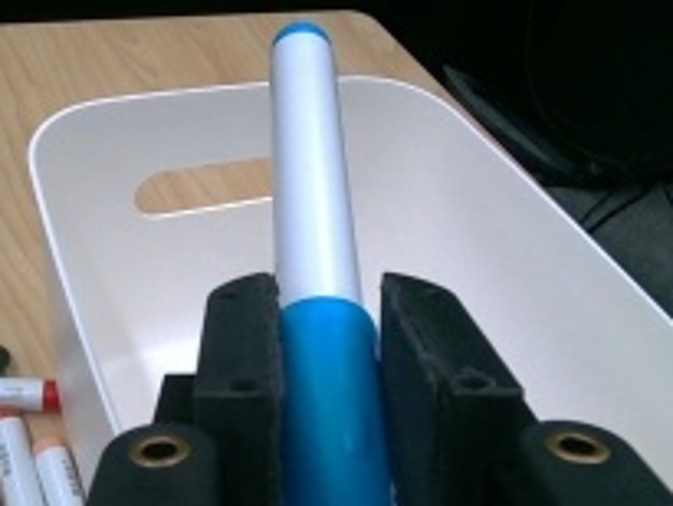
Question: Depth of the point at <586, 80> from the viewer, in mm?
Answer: 1596

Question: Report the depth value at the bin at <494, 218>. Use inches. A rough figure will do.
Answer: 12

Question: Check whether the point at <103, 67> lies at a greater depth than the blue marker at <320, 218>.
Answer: yes

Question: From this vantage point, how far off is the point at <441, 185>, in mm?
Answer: 324

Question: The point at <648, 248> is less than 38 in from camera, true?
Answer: no

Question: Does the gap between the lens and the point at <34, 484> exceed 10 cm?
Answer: yes

